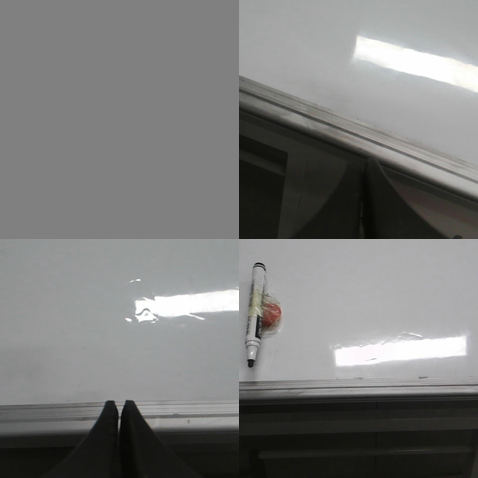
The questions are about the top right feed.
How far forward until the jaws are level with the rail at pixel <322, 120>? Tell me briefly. 76 millimetres ahead.
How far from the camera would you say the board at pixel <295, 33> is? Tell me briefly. Roughly 208 millimetres from the viewpoint.
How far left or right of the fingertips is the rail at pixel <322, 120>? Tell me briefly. Approximately 28 millimetres left.
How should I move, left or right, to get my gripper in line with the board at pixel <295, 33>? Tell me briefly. Left, judging by the image.
